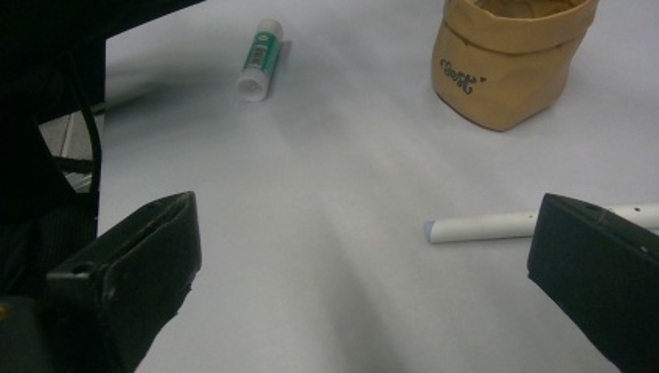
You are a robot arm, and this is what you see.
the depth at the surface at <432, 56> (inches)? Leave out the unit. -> 9.3
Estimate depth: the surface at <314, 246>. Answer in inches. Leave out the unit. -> 7.7
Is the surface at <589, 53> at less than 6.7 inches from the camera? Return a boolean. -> false
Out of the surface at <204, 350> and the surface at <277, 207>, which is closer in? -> surface at <204, 350>
